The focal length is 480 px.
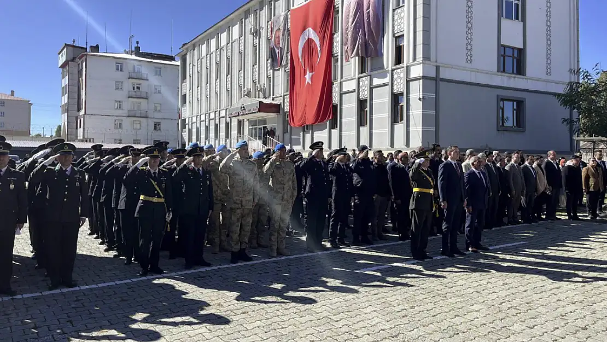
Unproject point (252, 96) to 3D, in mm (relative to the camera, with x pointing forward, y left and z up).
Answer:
(35188, 3746, 5548)

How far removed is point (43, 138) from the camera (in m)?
50.5

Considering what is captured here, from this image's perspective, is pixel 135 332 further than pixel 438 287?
No

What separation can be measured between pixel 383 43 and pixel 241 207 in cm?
1750

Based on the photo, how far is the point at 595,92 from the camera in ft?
66.0

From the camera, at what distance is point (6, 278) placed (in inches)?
248

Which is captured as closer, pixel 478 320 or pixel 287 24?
pixel 478 320

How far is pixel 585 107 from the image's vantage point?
20.4 m

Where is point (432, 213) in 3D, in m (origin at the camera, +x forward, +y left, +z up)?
(8.60, -2.33, -0.76)

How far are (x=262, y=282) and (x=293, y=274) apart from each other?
654mm

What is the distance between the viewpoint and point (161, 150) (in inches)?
314

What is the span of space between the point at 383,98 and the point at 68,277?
1925cm

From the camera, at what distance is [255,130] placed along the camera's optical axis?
35969 mm

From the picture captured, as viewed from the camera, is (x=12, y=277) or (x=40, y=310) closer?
(x=40, y=310)

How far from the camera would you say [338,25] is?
1053 inches

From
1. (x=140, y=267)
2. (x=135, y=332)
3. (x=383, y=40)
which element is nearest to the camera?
(x=135, y=332)

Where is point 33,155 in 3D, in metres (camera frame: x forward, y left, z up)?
(9.92, 5.65, 0.32)

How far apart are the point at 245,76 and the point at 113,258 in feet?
96.0

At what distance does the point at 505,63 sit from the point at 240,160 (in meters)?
20.3

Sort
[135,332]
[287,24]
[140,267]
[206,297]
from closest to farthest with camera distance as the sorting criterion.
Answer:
[135,332] → [206,297] → [140,267] → [287,24]

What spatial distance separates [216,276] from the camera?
7.28 metres

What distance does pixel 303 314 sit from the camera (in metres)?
5.51

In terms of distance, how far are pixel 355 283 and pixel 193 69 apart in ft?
142
